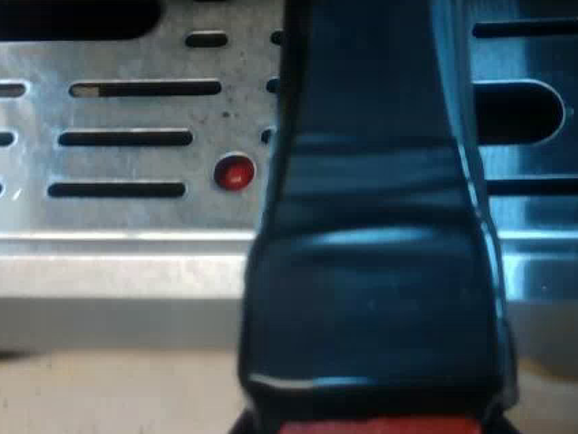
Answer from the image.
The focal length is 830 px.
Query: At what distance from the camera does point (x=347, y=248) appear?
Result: ~8.6 centimeters
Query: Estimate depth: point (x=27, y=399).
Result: ~26.1 centimeters
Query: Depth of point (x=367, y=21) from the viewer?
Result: ~10.2 centimeters
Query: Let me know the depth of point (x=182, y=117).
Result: ~22.8 centimeters
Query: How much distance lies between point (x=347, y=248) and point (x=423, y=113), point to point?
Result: ~2.1 centimeters
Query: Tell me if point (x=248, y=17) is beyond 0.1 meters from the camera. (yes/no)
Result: Yes
